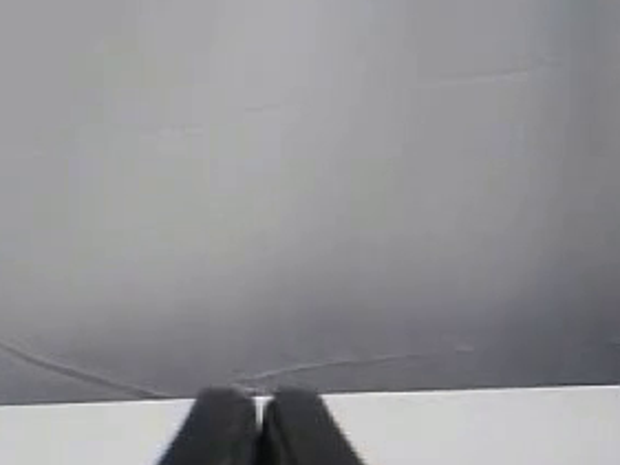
[request] Which is farther away in this picture, pixel (x=393, y=461) or pixel (x=157, y=91)? Reply in plain English.
[reply] Pixel (x=157, y=91) is further.
[request] Pixel (x=179, y=223): less than 10 inches from camera? Write 1 for yes and 0 for no.
[reply] 0
[request] What is the true 3D distance from pixel (x=73, y=82) to pixel (x=179, y=223)? Reply in plain English.
[reply] About 5.2 inches, straight-line.
[request] Is pixel (x=113, y=292) at less than 47 inches from the camera? Write 1 for yes and 0 for no.
[reply] 1
[request] Estimate the real-world distance between pixel (x=188, y=371) and pixel (x=113, y=292). Reply in plain English.
[reply] Close to 3.4 inches.
[request] What depth does the camera see pixel (x=188, y=371) at? Reply in plain English.
[reply] Pixel (x=188, y=371) sits about 33.6 inches away.
